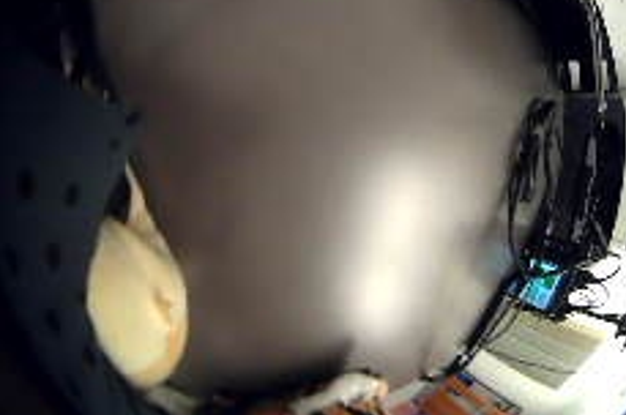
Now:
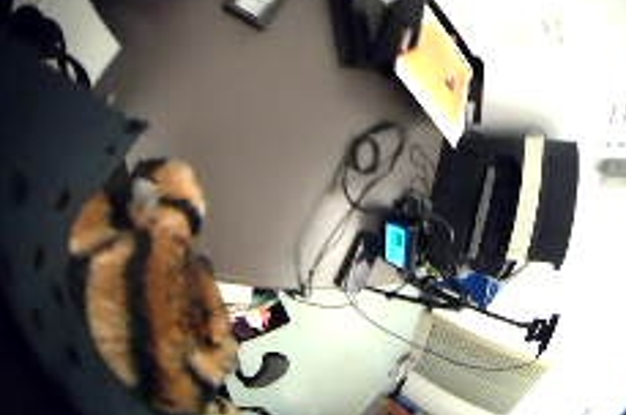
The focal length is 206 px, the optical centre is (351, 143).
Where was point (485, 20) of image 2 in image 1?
out of view
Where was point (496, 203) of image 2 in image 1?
[597, 181]
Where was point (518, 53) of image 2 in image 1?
out of view
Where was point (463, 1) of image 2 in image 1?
out of view
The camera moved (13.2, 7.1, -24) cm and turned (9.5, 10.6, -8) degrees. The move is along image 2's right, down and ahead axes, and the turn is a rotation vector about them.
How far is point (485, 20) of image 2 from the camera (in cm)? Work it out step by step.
In image 1: out of view, so can't triangulate
Estimated depth ≈ 41.7 cm
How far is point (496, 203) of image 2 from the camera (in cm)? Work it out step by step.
In image 1: (597, 181)
Lens distortion: too large to triangulate
Estimated depth ≈ 79.1 cm
